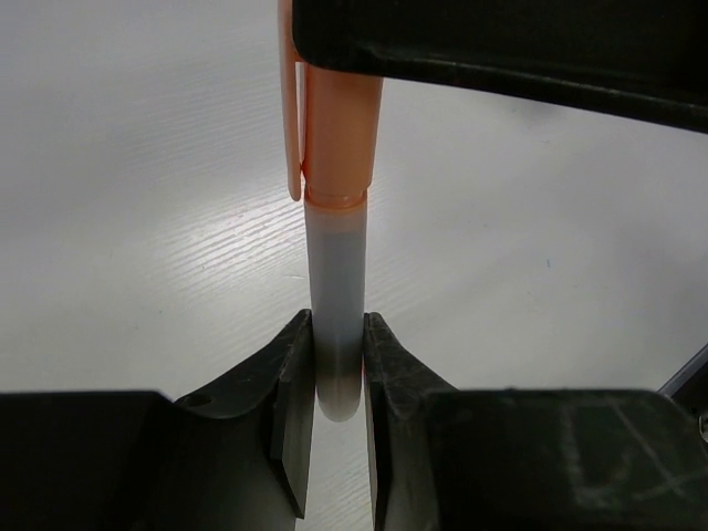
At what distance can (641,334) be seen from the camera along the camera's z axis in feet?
1.25

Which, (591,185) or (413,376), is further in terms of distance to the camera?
(591,185)

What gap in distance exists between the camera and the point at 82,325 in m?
0.25

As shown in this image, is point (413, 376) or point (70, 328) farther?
point (70, 328)

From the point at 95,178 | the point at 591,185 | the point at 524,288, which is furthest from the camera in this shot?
the point at 591,185

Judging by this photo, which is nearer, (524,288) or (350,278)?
(350,278)

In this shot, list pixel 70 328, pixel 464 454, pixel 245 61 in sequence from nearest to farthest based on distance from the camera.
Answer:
pixel 464 454 < pixel 70 328 < pixel 245 61

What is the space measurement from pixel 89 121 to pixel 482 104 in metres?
0.32

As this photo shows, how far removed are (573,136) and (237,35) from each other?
0.32m

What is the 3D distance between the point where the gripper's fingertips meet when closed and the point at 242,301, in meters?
0.15

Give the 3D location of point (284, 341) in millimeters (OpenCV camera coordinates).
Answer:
(-18, 18, 110)

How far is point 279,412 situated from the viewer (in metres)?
0.06

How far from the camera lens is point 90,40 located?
0.30 meters

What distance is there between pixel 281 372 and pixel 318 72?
59 millimetres

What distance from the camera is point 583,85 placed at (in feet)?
0.22

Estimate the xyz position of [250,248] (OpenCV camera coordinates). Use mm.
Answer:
(-72, -16, 292)

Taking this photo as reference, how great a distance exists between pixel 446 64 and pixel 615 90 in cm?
2.7

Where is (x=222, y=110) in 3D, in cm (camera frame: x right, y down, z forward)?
(-9.8, -11.8, 31.3)

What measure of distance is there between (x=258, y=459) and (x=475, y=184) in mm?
349

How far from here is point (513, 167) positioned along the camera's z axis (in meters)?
0.39

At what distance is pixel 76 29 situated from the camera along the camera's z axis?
29.5cm

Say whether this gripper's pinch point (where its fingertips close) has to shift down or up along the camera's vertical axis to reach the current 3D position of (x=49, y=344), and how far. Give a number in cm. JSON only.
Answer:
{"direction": "down", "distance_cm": 2.5}

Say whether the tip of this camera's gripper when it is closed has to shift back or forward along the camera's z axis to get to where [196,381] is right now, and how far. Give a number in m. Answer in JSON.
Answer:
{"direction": "forward", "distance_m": 0.109}

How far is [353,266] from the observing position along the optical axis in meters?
0.11

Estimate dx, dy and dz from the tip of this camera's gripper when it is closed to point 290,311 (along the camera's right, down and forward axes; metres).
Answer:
(-0.039, 0.010, 0.139)

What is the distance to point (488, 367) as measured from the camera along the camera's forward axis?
324 millimetres

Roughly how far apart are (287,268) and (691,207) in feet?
1.43
